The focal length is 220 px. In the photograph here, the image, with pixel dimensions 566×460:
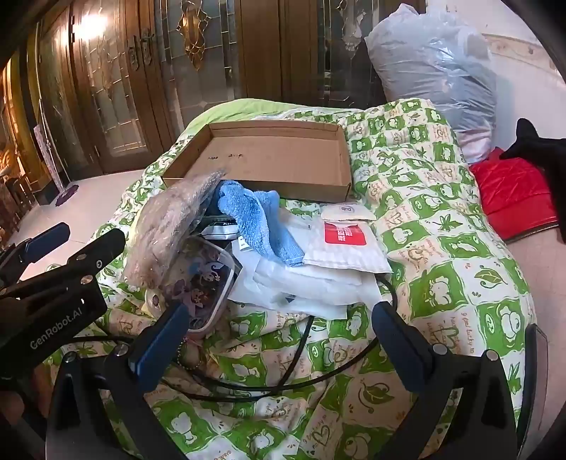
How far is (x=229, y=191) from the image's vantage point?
0.668 feet

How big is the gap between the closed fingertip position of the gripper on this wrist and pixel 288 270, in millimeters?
51

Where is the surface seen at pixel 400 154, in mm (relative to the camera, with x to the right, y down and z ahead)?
(194, -138, 296)

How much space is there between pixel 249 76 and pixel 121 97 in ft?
3.154

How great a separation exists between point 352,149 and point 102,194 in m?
1.699

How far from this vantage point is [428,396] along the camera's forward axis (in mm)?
44

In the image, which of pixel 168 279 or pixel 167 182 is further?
pixel 167 182

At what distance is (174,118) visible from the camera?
1119mm

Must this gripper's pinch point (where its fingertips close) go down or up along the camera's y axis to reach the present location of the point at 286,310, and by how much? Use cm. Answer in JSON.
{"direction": "down", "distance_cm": 2.9}

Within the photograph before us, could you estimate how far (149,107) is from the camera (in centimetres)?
103.6

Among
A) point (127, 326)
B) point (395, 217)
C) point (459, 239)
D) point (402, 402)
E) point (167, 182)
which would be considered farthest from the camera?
point (167, 182)

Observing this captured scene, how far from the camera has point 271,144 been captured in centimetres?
40.9

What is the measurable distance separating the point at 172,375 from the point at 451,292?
0.228 metres

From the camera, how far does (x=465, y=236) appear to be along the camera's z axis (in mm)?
136

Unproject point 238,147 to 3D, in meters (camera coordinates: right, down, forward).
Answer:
(-0.087, -0.185, 0.409)

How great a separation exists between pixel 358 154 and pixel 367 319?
0.328 metres

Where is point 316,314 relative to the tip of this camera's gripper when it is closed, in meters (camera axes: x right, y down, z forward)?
(0.031, 0.031, 0.060)

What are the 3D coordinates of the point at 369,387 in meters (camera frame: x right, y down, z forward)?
(0.057, 0.095, 0.108)

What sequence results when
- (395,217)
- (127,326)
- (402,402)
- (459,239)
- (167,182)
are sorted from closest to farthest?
(402,402)
(459,239)
(127,326)
(395,217)
(167,182)

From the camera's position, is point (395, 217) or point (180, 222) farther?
point (395, 217)

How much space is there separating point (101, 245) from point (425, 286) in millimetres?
212

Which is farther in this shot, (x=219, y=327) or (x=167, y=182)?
(x=167, y=182)

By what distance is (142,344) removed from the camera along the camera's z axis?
0.205 feet

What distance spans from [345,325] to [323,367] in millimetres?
47

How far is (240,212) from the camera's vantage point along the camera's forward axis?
19.0cm

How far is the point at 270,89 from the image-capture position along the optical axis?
3.137ft

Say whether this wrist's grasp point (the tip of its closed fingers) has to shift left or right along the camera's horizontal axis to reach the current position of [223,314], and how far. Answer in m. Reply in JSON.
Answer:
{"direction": "left", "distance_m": 0.058}
